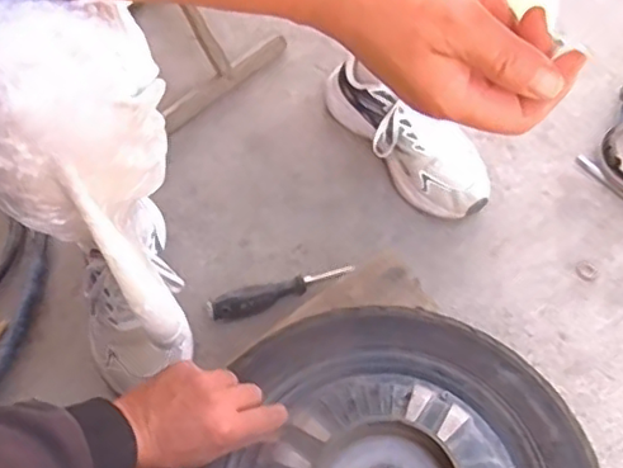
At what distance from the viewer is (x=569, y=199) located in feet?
2.913

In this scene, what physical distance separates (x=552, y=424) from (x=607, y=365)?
0.234 meters

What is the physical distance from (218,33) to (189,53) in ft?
0.165

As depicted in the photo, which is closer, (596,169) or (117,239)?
(117,239)

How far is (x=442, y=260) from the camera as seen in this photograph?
83.6 centimetres

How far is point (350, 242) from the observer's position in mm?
856

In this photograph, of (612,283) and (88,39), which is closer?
(88,39)

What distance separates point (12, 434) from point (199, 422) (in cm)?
15.3

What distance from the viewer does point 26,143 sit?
37.8 cm

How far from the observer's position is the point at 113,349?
739mm

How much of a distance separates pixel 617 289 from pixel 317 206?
14.11 inches

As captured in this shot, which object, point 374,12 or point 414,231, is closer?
point 374,12

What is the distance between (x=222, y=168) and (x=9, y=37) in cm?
54.2

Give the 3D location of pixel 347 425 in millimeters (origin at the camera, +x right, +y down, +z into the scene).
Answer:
(29, 155, 573)

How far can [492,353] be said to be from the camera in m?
0.630

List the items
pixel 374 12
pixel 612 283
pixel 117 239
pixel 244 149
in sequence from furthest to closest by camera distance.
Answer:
1. pixel 244 149
2. pixel 612 283
3. pixel 117 239
4. pixel 374 12

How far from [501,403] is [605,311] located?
0.900ft

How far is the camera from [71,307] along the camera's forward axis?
2.637 feet

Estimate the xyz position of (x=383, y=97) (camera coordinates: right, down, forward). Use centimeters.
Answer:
(8.4, -15.9, 84.6)

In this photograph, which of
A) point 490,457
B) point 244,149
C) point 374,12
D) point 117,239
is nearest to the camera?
point 374,12

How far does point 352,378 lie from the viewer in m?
0.623

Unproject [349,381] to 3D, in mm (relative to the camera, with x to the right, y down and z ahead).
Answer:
(33, 129, 621)

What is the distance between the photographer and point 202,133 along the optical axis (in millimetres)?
929
